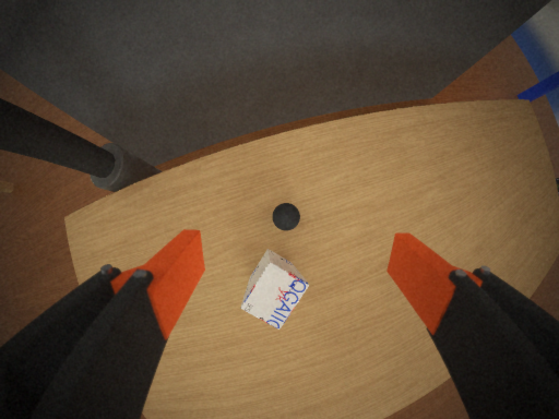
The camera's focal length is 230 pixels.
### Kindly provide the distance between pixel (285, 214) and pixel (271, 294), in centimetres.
14.1 centimeters

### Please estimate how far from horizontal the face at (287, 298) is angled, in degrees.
0 deg

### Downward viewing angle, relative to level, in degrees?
84 deg

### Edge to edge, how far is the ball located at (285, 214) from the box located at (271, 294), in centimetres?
3.6 centimeters

